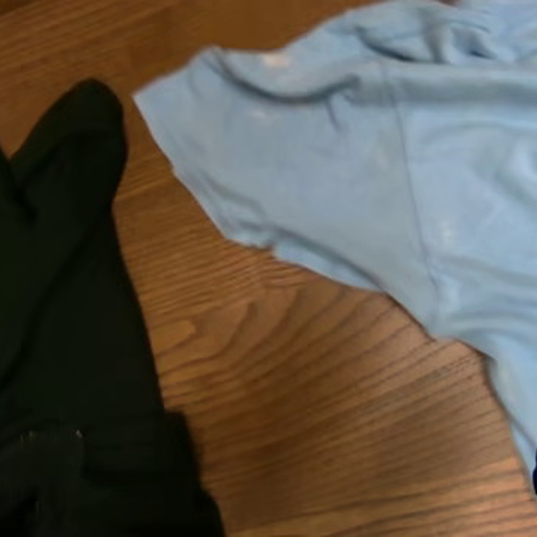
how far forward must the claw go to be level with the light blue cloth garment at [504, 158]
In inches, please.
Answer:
8.0in
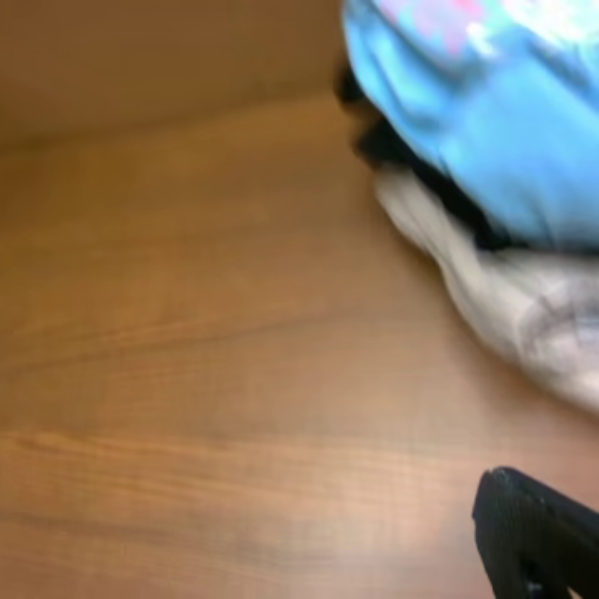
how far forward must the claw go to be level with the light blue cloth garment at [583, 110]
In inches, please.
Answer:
8.0in
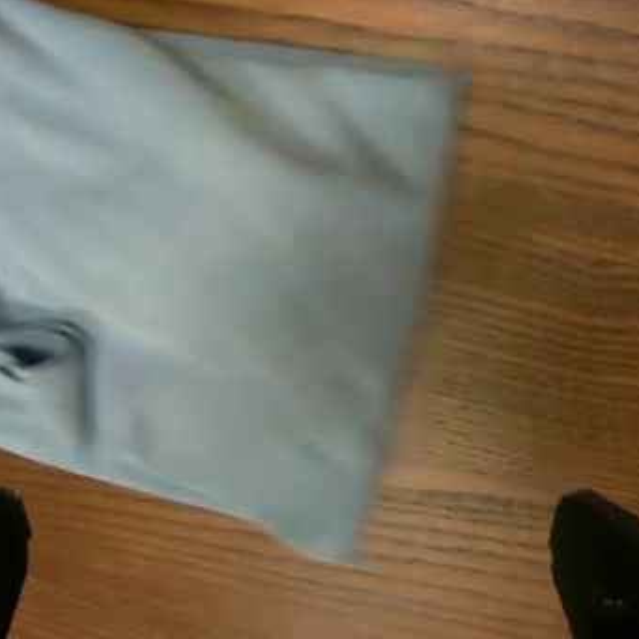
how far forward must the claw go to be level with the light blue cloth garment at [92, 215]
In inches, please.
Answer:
6.3in
